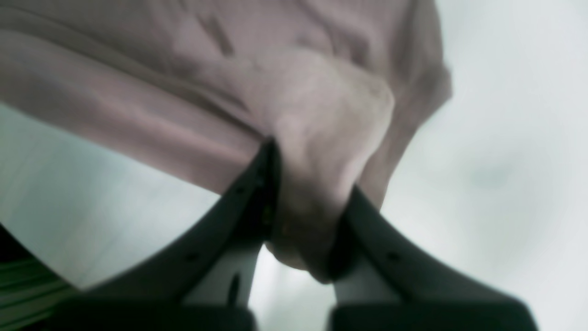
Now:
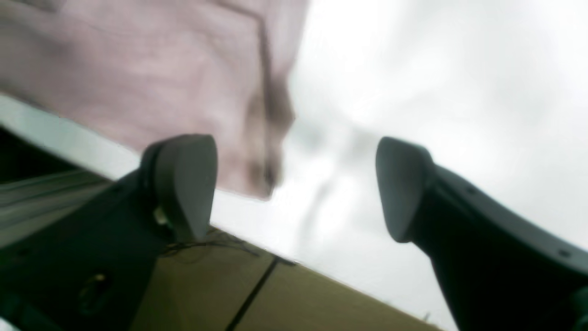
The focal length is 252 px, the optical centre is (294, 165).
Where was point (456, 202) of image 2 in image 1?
on the gripper
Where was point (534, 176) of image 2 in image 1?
out of view
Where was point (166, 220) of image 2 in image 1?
on the gripper
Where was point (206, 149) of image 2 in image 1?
on the gripper
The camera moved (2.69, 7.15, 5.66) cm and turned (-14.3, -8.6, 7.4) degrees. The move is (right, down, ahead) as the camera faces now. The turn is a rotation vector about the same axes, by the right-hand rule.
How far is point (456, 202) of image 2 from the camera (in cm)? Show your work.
Same point in image 1: it moves with the camera, so can't triangulate
Estimated depth: about 6.3 cm
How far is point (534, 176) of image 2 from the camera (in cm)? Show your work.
Same point in image 1: out of view, so can't triangulate
Estimated depth: about 14.9 cm
